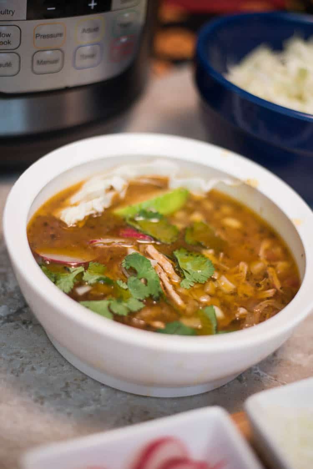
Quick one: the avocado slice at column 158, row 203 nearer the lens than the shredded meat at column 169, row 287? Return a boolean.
false
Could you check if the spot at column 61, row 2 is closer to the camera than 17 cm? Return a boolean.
false
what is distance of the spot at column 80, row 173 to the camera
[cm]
44.7 cm from the camera.
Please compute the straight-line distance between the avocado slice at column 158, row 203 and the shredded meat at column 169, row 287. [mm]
Best guess: 74 mm.
